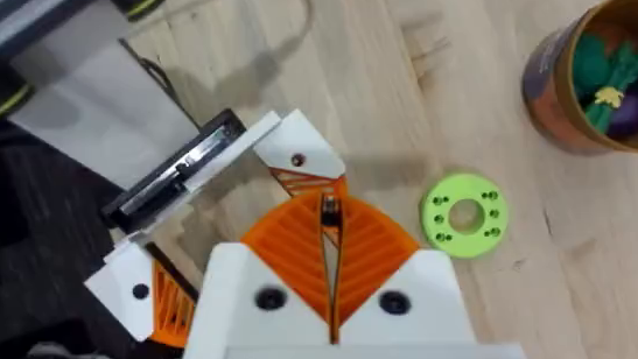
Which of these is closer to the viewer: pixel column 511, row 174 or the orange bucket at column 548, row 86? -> orange bucket at column 548, row 86
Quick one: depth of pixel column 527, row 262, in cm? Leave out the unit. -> 46.3
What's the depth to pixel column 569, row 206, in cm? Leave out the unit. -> 45.9
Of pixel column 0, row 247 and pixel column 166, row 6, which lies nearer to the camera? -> pixel column 166, row 6
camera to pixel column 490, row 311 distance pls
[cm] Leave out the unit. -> 46.6
